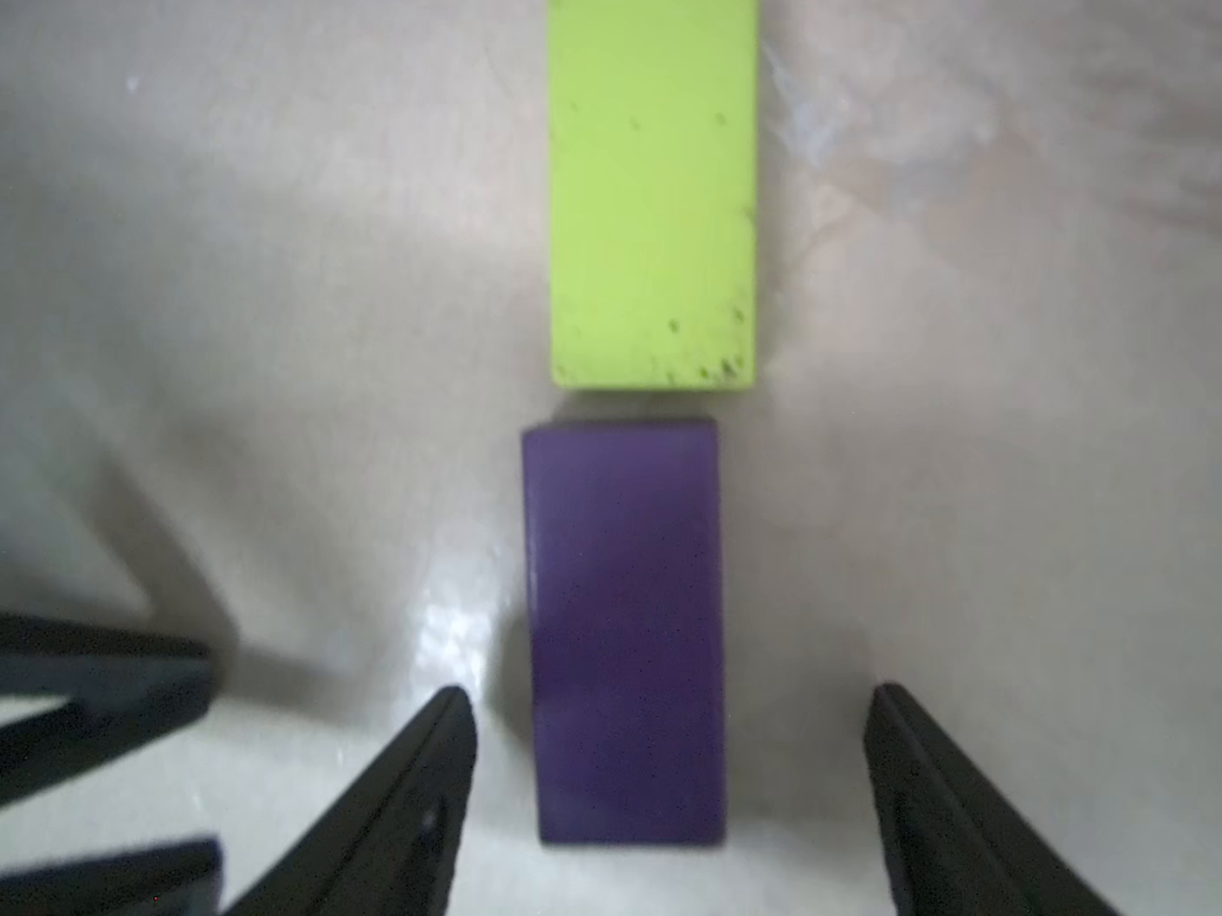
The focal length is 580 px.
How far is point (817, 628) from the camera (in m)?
0.101
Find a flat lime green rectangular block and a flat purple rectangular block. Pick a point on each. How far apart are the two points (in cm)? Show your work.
Flat lime green rectangular block: at (656, 151), depth ≈ 8.3 cm
Flat purple rectangular block: at (625, 628), depth ≈ 8.8 cm
Offset in the image plane ≈ 6.5 cm
Depth offset = 8.8 − 8.3 = 0.5 cm
Distance = √(offset in the image plane² + depth offset²) = √(6.5² + 0.5²) = 6.5 cm
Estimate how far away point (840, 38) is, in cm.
9.6
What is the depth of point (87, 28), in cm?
10.3
